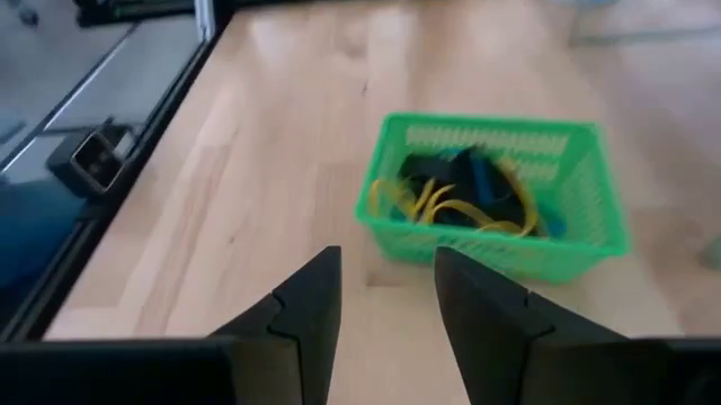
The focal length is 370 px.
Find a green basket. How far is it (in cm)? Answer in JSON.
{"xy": [554, 151], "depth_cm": 27.1}
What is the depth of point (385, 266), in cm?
26.5
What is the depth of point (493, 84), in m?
0.397
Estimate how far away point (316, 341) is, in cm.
6.8
